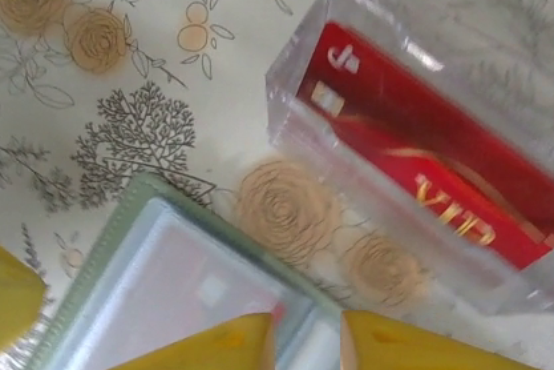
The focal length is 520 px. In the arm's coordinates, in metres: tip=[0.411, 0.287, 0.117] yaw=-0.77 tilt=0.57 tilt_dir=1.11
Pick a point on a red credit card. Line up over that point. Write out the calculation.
Red credit card: at (481, 186)
Spot straight below the gripper: (356, 264)
Error right in the picture ~ 0.040 m
Error up in the picture ~ 0.028 m
Picture right, in the arm's axes = (cos(yaw), sin(yaw)) = (cos(-0.77), sin(-0.77)) = (0.718, -0.696)
Picture up, in the arm's axes = (-sin(yaw), cos(yaw)) = (0.696, 0.718)
Move = error right * picture right + error up * picture up = 0.040 * (0.718, -0.696) + 0.028 * (0.696, 0.718) = (0.048, -0.008) m
New position = tip + move = (0.411, 0.287) + (0.048, -0.008) = (0.459, 0.279) m
Length of the move = sqrt(0.048**2 + (-0.008)**2) = 0.049 m
Lined up to begin with (within 0.02 m)? 0.049 >= 0.02, so no
